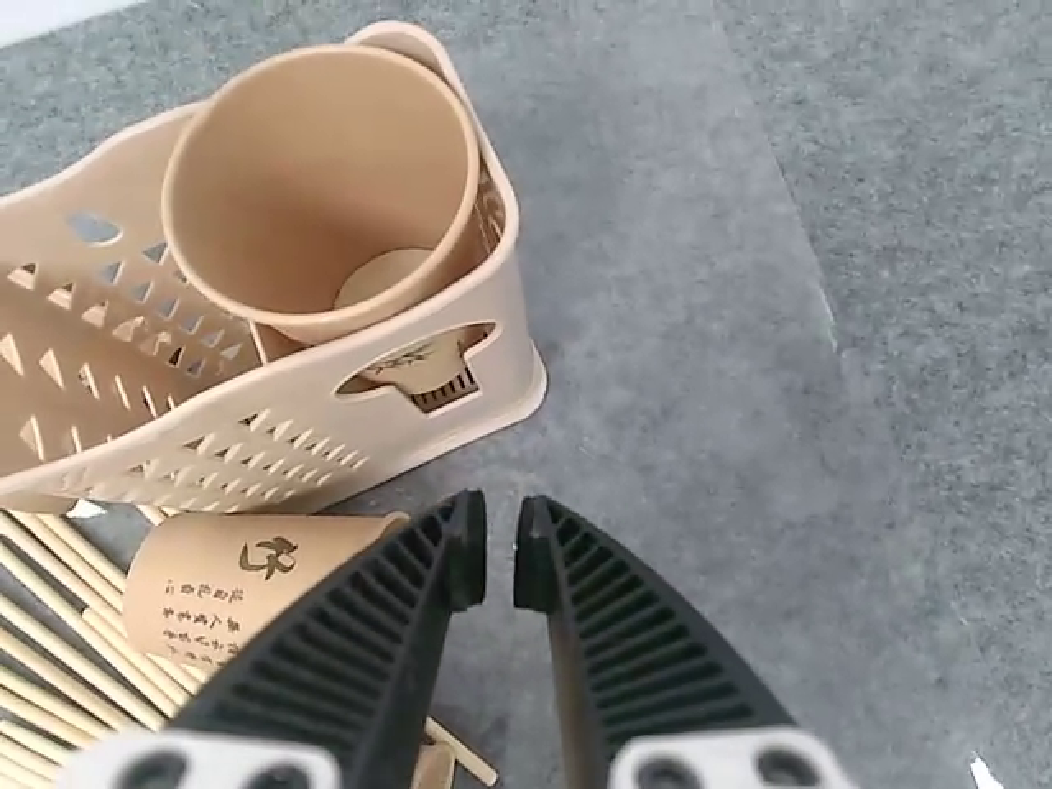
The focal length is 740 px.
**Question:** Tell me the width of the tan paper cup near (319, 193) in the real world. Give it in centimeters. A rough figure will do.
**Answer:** Approximately 7 centimeters.

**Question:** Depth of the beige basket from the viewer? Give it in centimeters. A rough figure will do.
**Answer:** It's 27 centimeters away.

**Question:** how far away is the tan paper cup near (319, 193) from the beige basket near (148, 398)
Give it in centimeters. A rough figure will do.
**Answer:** Looks like 11 centimeters.

